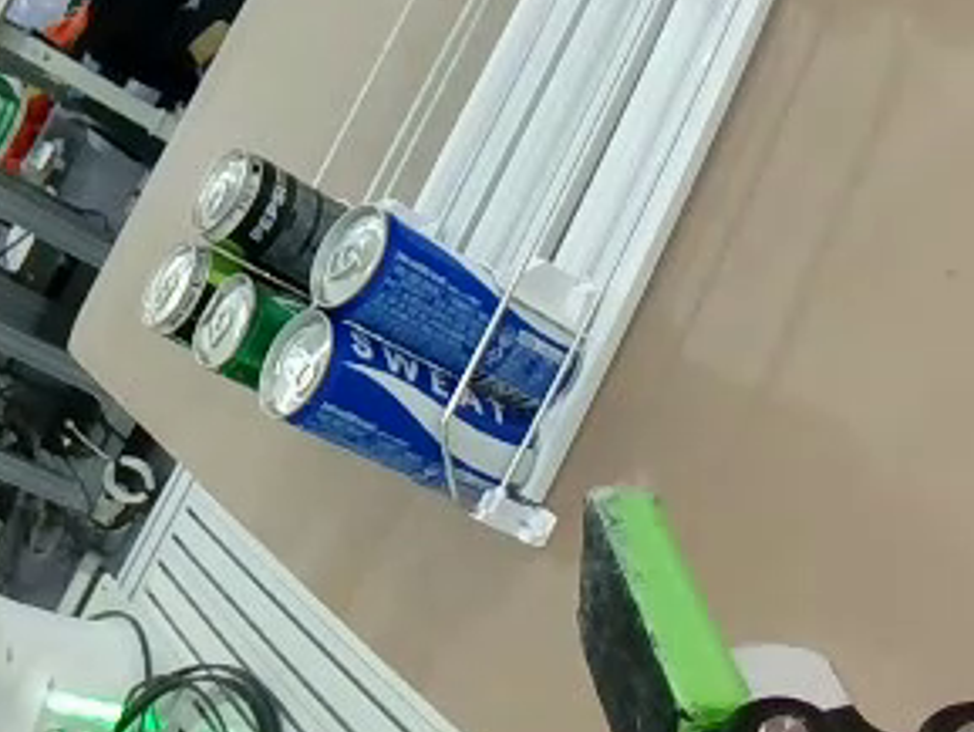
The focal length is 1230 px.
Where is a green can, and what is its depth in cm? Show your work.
Position in the image: (237, 332)
Opposite edges: (221, 371), (268, 285)
Size in pixels = sqrt((268 - 221)**2 + (371 - 285)**2) = 98 px
Real size ~ 4.8 cm
Distance = focal length * real size / size in pixels = 1230 * 4.8 / 98 = 60.2 cm
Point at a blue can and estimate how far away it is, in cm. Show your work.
Position in the image: (348, 389)
Opposite edges: (271, 351), (510, 463)
Size in pixels = sqrt((510 - 271)**2 + (463 - 351)**2) = 264 px
Real size ~ 12.6 cm
Distance = focal length * real size / size in pixels = 1230 * 12.6 / 264 = 58.7 cm
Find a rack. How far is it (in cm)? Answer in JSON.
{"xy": [551, 139], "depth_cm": 70.2}
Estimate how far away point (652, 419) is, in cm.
55.1
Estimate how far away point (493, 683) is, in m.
0.55
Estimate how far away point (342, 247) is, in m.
0.56
